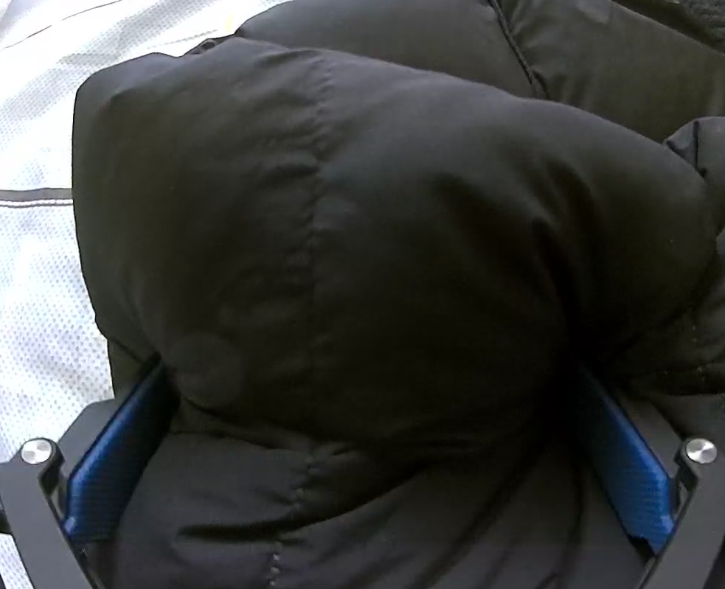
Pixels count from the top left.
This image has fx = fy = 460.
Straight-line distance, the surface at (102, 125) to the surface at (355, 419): 3.1 inches.
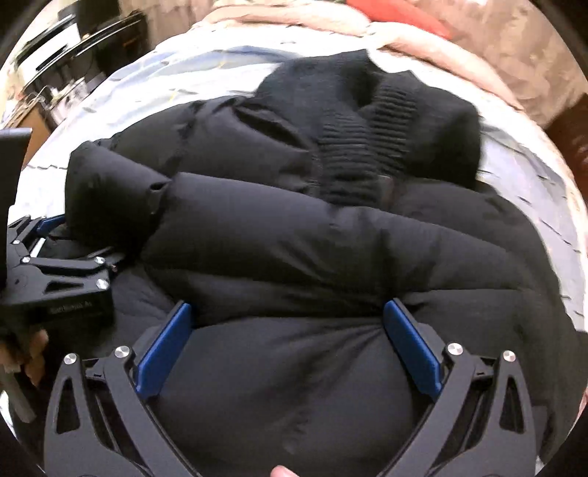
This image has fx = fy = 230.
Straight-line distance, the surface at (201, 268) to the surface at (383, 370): 4.2 inches.
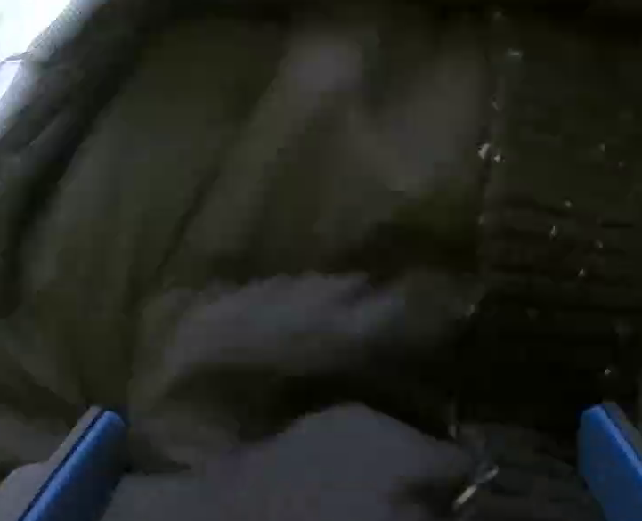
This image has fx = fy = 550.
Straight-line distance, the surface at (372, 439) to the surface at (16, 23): 8.3 inches.
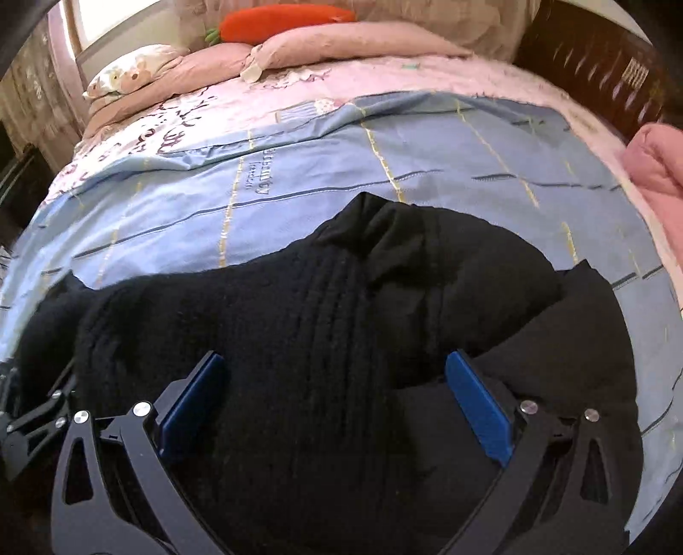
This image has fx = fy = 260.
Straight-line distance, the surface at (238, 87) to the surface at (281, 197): 19.3 inches.
